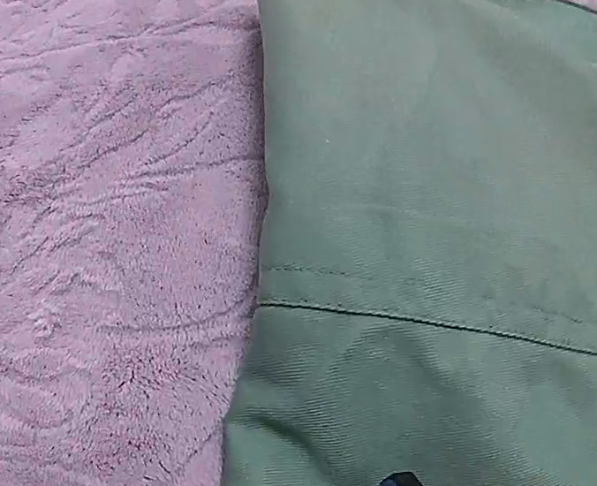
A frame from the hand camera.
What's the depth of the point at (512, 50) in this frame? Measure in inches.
6.3 in.

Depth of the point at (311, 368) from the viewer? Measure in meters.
0.111 m.

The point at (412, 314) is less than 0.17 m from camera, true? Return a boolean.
True

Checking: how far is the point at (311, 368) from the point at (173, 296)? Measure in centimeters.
4.0 cm.

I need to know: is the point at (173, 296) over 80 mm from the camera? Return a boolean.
True

